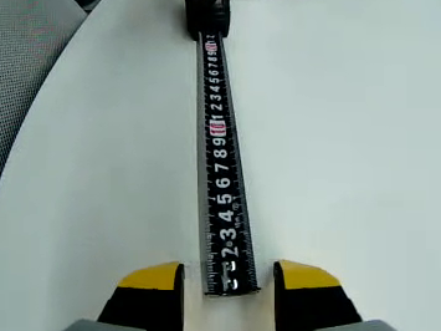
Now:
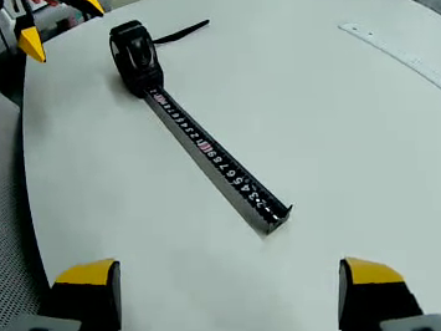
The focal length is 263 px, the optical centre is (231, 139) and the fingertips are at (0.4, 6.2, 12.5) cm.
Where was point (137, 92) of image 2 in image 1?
[192, 32]
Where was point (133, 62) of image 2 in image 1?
out of view
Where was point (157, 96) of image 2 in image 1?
[210, 43]
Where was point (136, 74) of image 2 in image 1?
[202, 10]
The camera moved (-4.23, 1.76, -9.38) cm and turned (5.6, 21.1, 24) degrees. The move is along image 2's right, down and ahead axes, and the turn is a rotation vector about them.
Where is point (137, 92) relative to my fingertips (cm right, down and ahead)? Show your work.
Match in image 1: (192, 32)
Lens distortion: small
Corrected for the turn = (192, 32) rotated by (-5.6, -21.1, -24) degrees = (45, 95)
Shift in x = 45 − 137 = -92 px
Pixels from centre = 45 − 231 = -186 px
Depth = (focal length × move right − pixels from centre × move ahead) / shift = (263 × (-4.23) − (-186) × (-9.38)) / (-92) = (-1112.49 − 1744.68) / (-92) = -2857.17 / (-92) = 31.1 cm
Right of the camera ≈ -11.7 cm
Down from the camera ≈ -5.8 cm
From the fingertips = (right, down, depth) − fingertips = (-11.7, -5.8, 31.1) − (0.4, 6.2, 12.5) = (-12.1, -12.0, 18.6) cm
Would closing now pinch that exact spot? no
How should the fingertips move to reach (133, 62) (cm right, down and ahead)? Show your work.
Match in image 1: out of view, so can't triangulate
Depth ≈ 29.0 cm
Right of the camera ≈ -11.7 cm
Down from the camera ≈ -9.1 cm
From the fingertips = (right, down, depth) − fingertips = (-11.7, -9.1, 29.0) − (0.4, 6.2, 12.5) = (-12.1, -15.3, 16.5) cm
Would closing now pinch that exact spot? no
